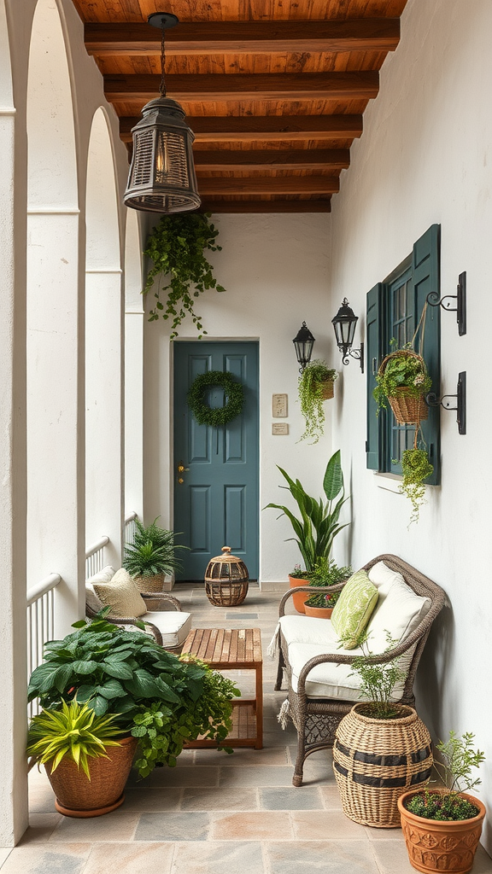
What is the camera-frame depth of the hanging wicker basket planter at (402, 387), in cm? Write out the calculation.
Edge pixels: (402, 348), (402, 425)
Actual size across the view ≈ 30.8 cm
Apparent size = 425 - 348 = 77 px
Focal length ≈ 790 px
Distance = focal length · actual size / apparent size = 790 · 30.8 / 77 = 316.0 cm
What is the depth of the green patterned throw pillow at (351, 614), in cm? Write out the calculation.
Edge pixels: (367, 573), (340, 645)
Actual size across the view ≈ 33.9 cm
Apparent size = √((367 - 340)² + (645 - 573)²) = 77 px
Distance = focal length · actual size / apparent size = 790 · 33.9 / 77 = 347.8 cm
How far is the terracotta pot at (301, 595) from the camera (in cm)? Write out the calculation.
Edge pixels: (298, 577), (299, 613)
Actual size across the view ≈ 27.1 cm
Apparent size = √((299 - 298)² + (613 - 577)²) = 36 px
Distance = focal length · actual size / apparent size = 790 · 27.1 / 36 = 594.7 cm
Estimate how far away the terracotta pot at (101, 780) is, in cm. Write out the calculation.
Edge pixels: (46, 774), (136, 745)
Actual size across the view ≈ 33.8 cm
Apparent size = √((136 - 46)² + (774 - 745)²) = 95 px
Distance = focal length · actual size / apparent size = 790 · 33.8 / 95 = 281.1 cm
